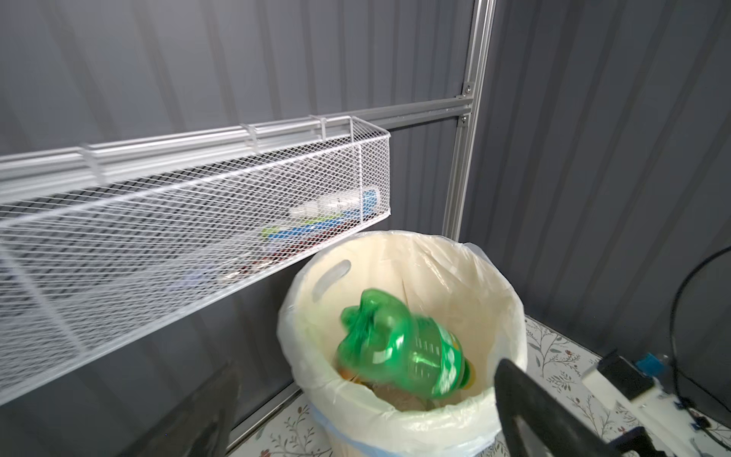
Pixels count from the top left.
the depth at pixel (188, 141)?
A: 26.9 centimetres
B: 58.9 centimetres
C: 129.0 centimetres
D: 12.3 centimetres
Answer: A
Given 20 centimetres, is pixel (668, 110) nearer the camera than that?
A: Yes
B: No
Answer: B
How far from the camera would you say pixel (267, 388) is?
A: 79.2 centimetres
B: 50.5 centimetres
Answer: B
Which is at less depth: pixel (543, 98) or pixel (421, 302)?
A: pixel (543, 98)
B: pixel (421, 302)
Answer: B
